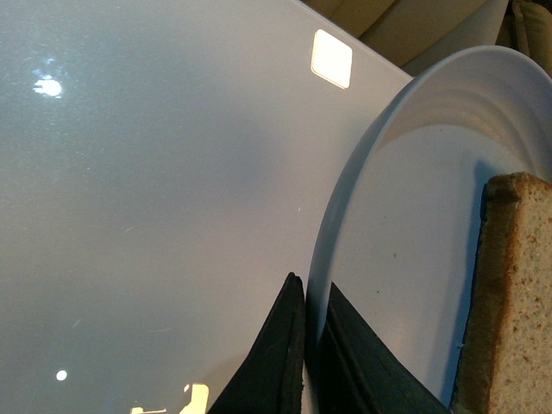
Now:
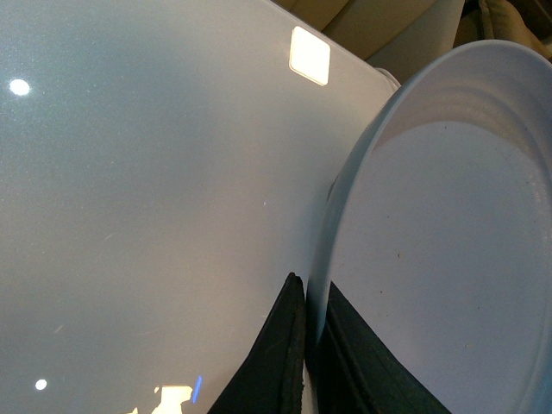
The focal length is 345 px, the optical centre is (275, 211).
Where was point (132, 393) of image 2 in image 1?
[150, 389]
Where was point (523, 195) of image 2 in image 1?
out of view
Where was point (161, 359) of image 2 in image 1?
[179, 356]
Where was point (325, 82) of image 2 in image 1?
[347, 85]
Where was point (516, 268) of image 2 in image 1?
out of view
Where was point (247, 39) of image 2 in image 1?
[273, 39]
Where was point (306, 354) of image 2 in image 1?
on the gripper
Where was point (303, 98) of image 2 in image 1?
[324, 101]
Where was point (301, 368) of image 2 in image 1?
on the gripper
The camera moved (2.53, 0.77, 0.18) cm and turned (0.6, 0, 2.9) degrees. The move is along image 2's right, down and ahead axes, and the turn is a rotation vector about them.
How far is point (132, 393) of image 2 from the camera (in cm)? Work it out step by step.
In image 1: (150, 389)
Lens distortion: small
With the camera's turn undone = (150, 389) rotated by (-0.6, 0, -2.9) degrees = (159, 400)
Disparity in x = 159 - 132 = 27 px
Pixels from centre = 159 - 275 = -116 px
Depth = (focal length * move right - pixels from centre * move ahead) / disparity = (345 * 2.53 - (-116) * 0.18) / 27 = (872.85 - (-20.88)) / 27 = 893.73 / 27 = 33.1 cm
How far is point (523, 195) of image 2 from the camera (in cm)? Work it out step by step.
In image 1: out of view, so can't triangulate
Depth ≈ 17.3 cm
